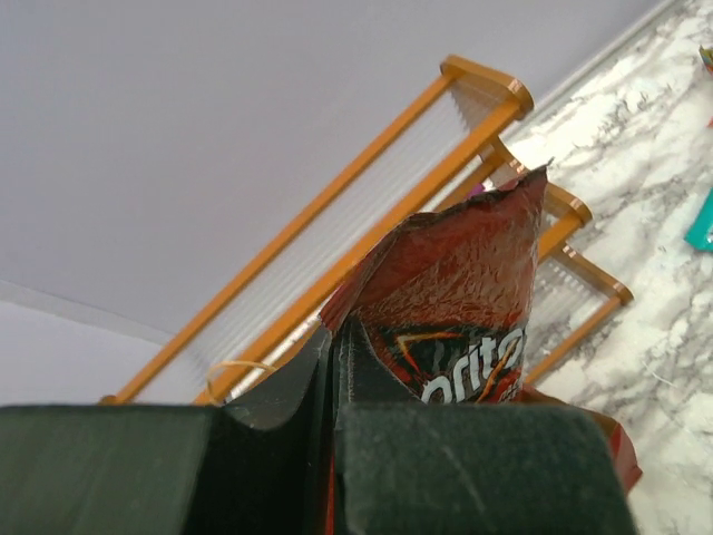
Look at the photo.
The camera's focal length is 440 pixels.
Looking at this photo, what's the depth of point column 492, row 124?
Roughly 35.7 cm
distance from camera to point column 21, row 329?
Roughly 54.2 cm
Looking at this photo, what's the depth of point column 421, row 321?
Roughly 15.8 cm
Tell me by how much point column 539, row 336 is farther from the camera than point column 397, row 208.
Roughly 18.0 cm
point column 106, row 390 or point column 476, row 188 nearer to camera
Point column 476, row 188
